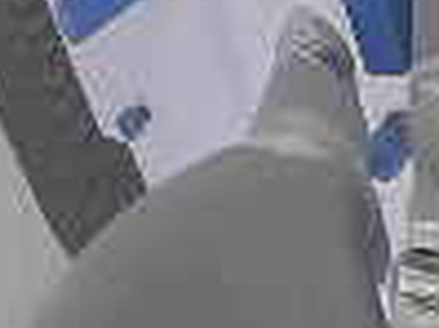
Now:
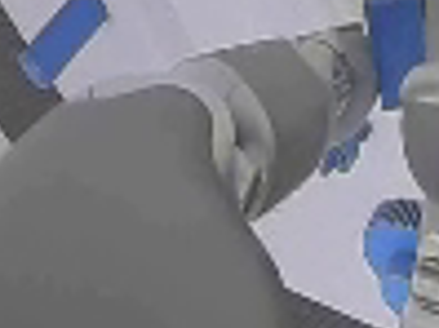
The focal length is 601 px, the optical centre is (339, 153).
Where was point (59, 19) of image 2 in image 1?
out of view
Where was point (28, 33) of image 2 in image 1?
out of view
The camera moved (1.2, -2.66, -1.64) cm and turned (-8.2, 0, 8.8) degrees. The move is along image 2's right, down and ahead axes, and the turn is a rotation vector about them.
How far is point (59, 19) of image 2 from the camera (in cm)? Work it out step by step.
Match in image 1: out of view, so can't triangulate
Estimated depth ≈ 21.5 cm
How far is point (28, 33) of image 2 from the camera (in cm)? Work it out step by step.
Match in image 1: out of view, so can't triangulate
Estimated depth ≈ 29.6 cm
